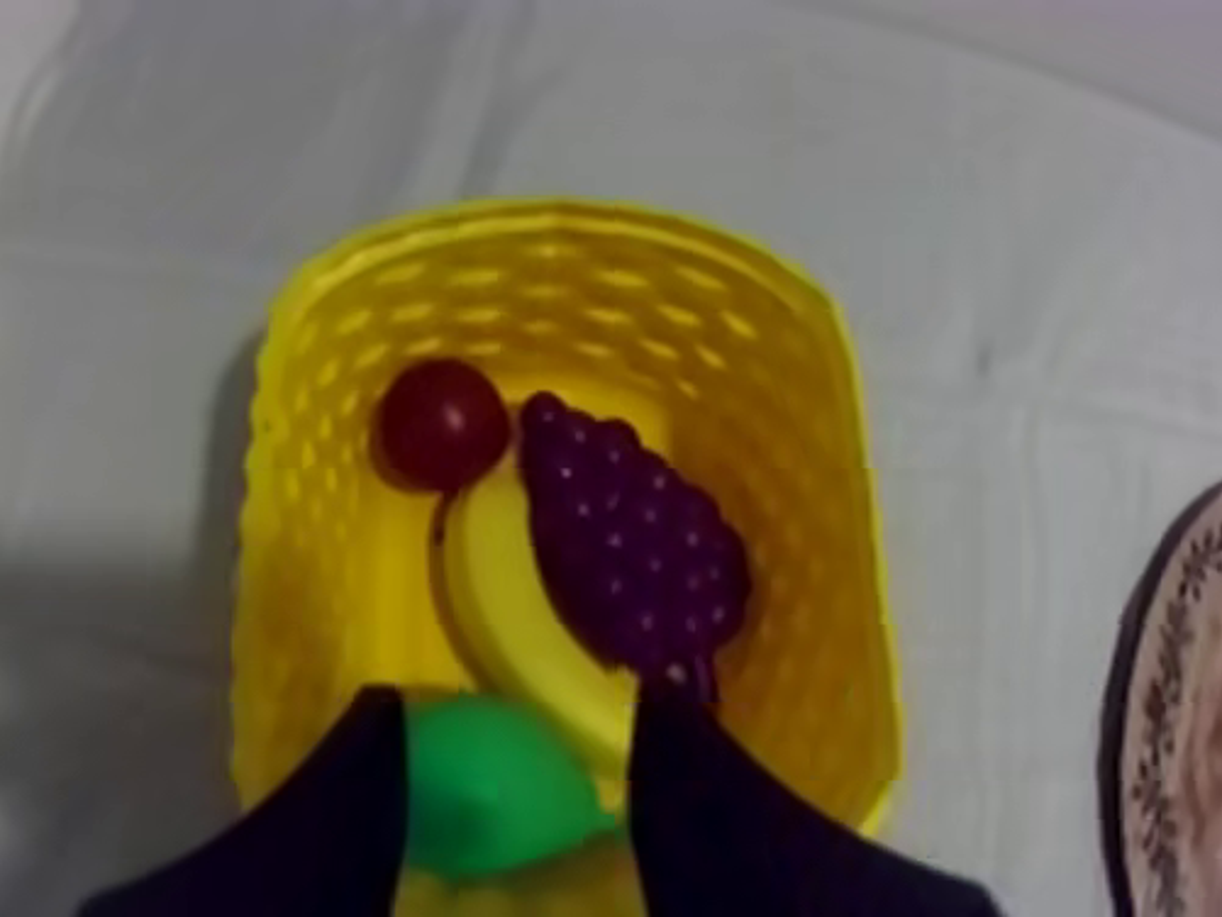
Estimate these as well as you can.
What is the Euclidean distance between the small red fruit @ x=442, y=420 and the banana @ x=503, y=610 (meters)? Just about 0.076 m.
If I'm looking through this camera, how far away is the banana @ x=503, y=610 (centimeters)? Close to 34.0 cm.
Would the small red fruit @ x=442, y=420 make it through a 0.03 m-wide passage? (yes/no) no
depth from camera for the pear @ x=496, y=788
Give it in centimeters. Approximately 29.5 cm.
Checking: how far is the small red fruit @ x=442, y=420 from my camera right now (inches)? That's 14.2 in.
